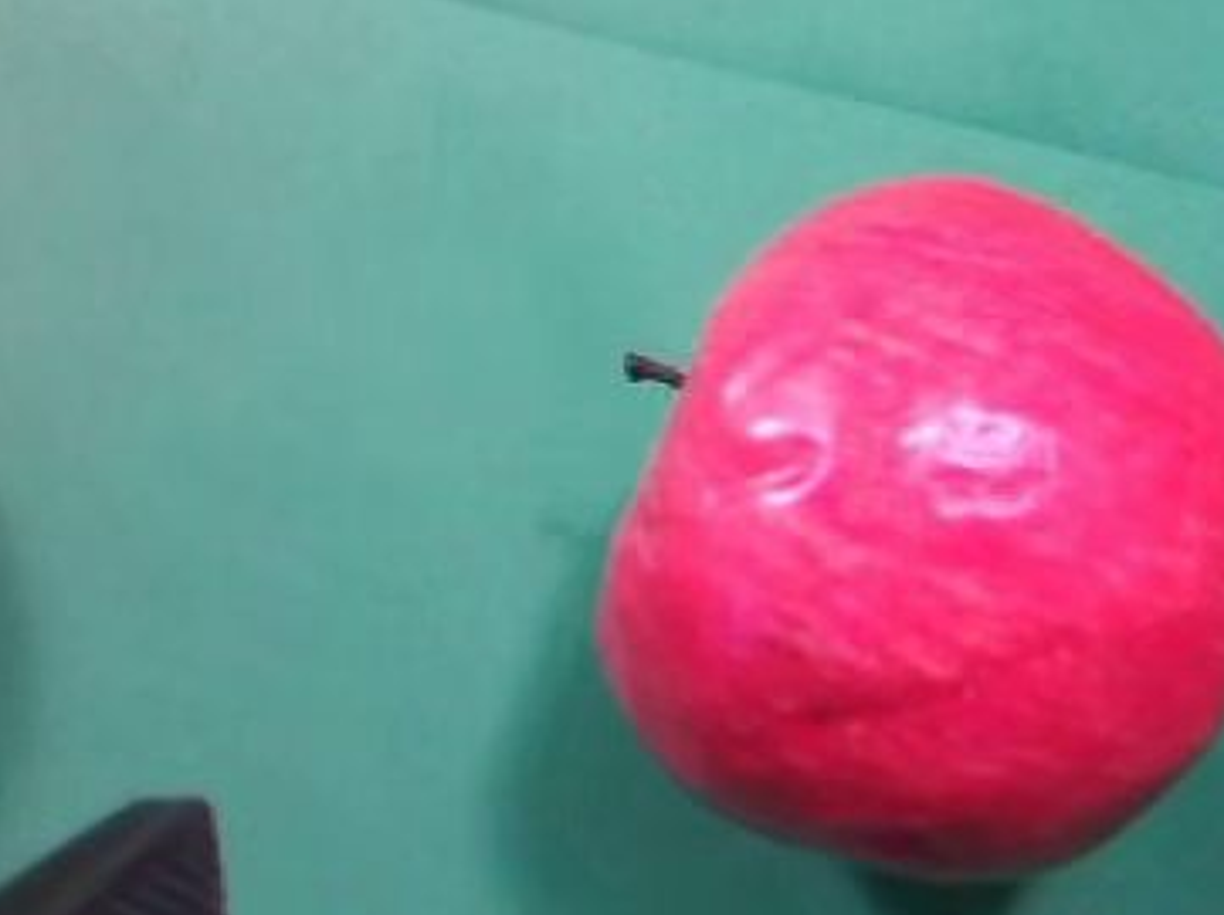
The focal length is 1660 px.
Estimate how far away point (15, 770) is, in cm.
22.9
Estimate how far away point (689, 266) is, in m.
0.236
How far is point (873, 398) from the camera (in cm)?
15.8
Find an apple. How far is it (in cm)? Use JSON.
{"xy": [947, 526], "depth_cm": 15.5}
